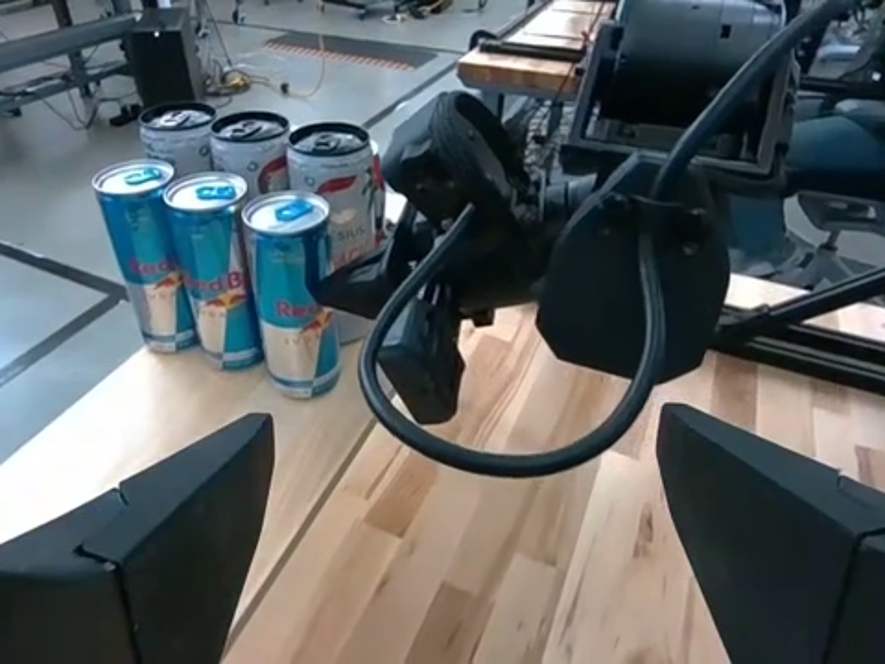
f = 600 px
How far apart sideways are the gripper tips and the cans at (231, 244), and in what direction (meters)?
left 0.116

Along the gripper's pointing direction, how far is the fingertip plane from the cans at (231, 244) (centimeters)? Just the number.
27.5

